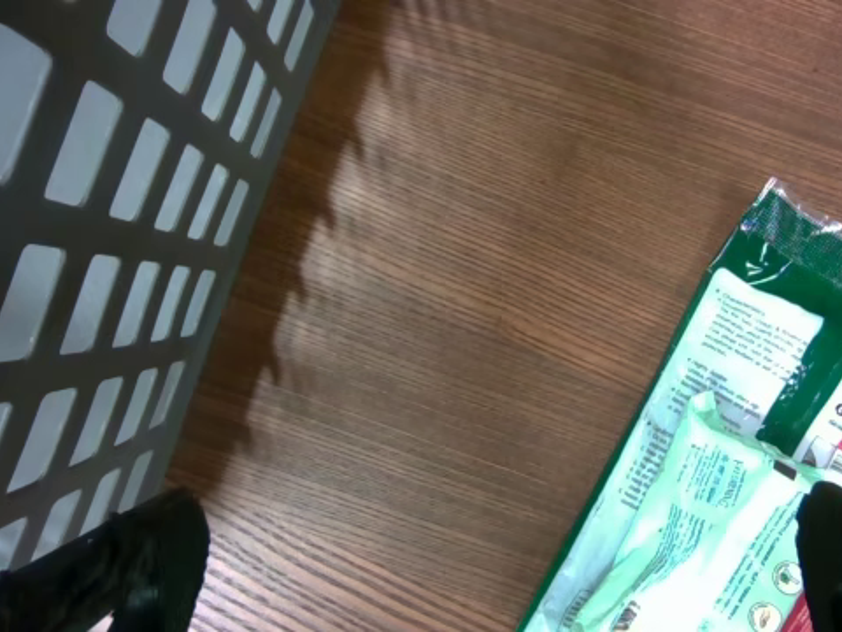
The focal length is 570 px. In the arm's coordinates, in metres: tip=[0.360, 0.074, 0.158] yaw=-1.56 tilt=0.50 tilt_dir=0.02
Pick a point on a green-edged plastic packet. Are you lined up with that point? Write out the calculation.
Green-edged plastic packet: pixel (839, 350)
Spot straight below the gripper: (502, 405)
Gap right in the image ≈ 0.150 m
Gap up in the image ≈ 0.027 m
Image right, in the arm's axes = (cos(yaw), sin(yaw)) = (cos(-1.56), sin(-1.56)) = (0.011, -1.000)
Image up, in the arm's axes = (-sin(yaw), cos(yaw)) = (1.000, 0.011)
Move = gap right · image right + gap up · image up = 0.150 · (0.011, -1.000) + 0.027 · (1.000, 0.011) = (0.029, -0.150) m
Goal = tip + move = (0.360, 0.074) + (0.029, -0.150) = (0.389, -0.076) m
Distance to move = √(0.029² + (-0.150)²) = 0.153 m
Lined up (within 0.02 m)? 0.153 ≥ 0.02, so no
